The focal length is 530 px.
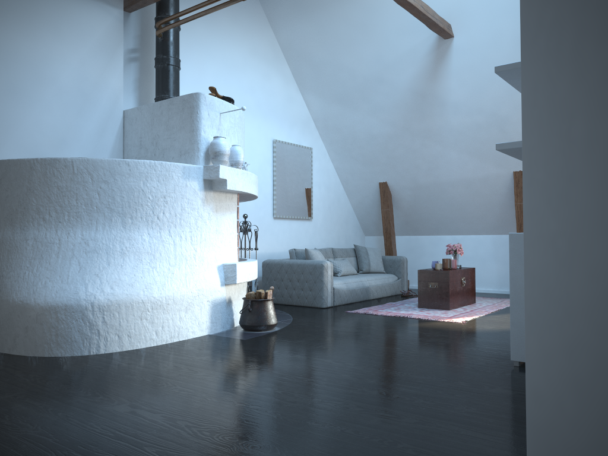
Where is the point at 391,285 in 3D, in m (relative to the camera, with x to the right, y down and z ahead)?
(1.36, 0.90, 8.21)

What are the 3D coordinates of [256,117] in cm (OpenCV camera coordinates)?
(-69, -161, 772)

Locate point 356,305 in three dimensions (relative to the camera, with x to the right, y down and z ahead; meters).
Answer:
(0.71, 1.04, 7.07)

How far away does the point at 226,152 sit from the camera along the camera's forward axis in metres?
5.02

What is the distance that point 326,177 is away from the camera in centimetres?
911

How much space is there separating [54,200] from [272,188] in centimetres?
389

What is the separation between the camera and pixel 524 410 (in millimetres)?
2692

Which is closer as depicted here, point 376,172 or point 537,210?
point 537,210

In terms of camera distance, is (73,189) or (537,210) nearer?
(537,210)

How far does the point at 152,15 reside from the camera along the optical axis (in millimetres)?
6292

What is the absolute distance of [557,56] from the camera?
1.54m

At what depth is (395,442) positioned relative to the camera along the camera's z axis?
2.27m

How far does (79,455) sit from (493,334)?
3.78 meters

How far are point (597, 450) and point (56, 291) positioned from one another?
150 inches

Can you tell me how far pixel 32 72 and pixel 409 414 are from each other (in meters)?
4.55

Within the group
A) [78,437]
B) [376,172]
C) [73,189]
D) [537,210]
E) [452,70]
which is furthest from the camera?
[376,172]

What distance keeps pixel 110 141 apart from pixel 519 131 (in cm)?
529

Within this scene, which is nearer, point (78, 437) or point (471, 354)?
point (78, 437)

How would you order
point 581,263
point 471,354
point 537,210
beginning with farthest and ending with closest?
point 471,354 → point 537,210 → point 581,263

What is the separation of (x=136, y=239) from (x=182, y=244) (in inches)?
16.9

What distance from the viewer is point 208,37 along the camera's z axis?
22.9 feet

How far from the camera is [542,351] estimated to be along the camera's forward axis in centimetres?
162

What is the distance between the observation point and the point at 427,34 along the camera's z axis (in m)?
6.95
